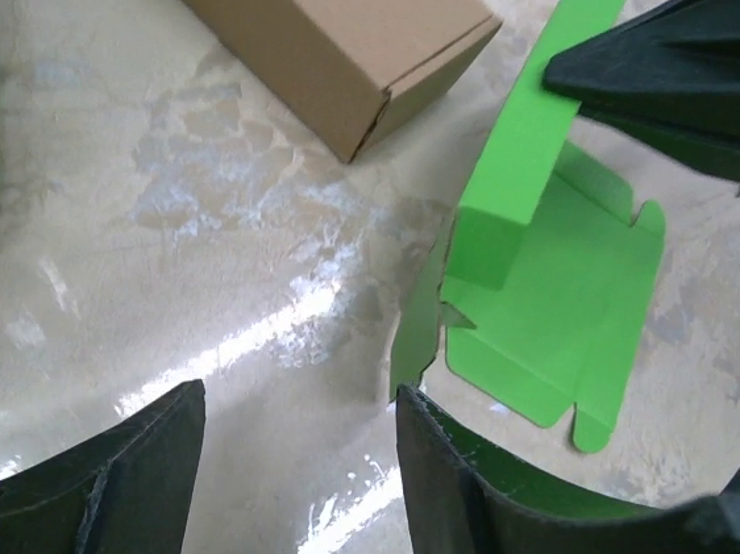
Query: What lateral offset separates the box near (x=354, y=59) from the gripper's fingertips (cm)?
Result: Seen from the wrist camera, the box near (x=354, y=59) is offset from the fingertips by 2 cm right.
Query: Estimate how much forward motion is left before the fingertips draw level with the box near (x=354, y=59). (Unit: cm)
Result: Projected onto the approach axis, the distance from the fingertips to the box near (x=354, y=59) comes to 14 cm.
